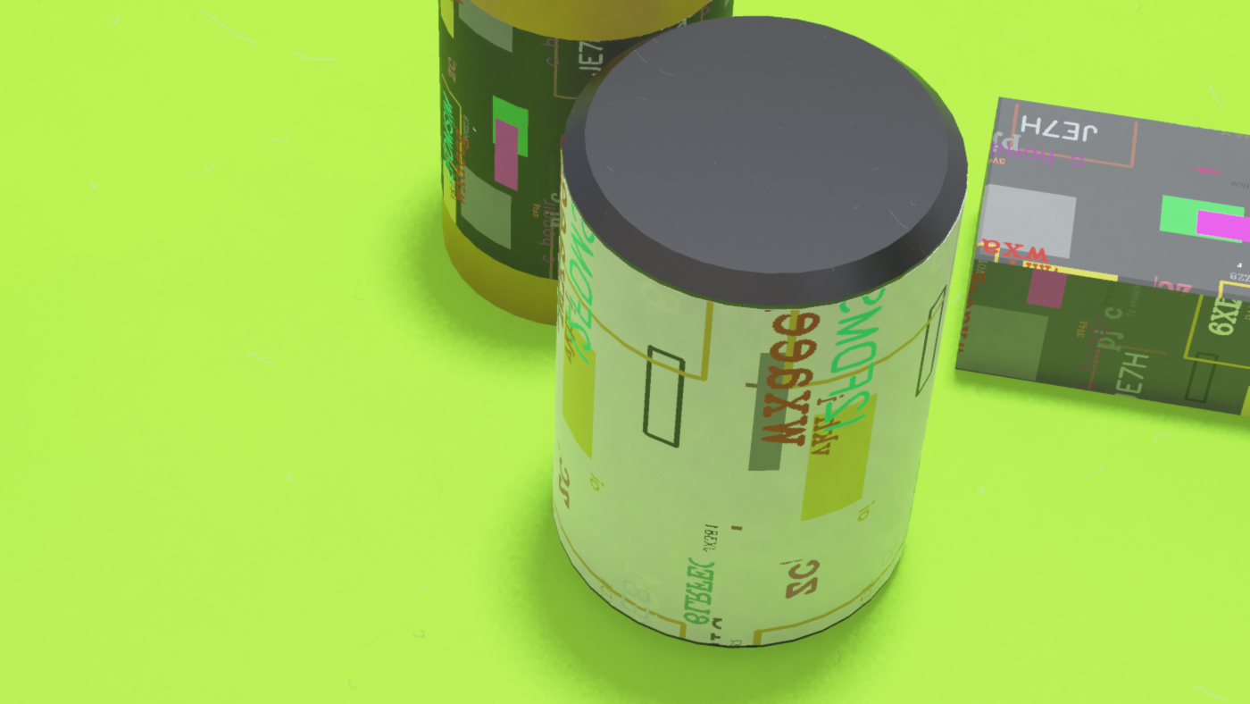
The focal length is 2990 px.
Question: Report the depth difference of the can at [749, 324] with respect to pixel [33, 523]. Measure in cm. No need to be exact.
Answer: -9 cm.

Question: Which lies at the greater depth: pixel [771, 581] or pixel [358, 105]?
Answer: Pixel [358, 105].

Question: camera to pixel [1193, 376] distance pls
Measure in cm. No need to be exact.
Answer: 64 cm.

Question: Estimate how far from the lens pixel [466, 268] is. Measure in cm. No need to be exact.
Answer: 66 cm.

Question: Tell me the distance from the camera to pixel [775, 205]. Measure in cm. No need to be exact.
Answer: 53 cm.

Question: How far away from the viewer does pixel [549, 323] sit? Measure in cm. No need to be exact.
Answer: 66 cm.

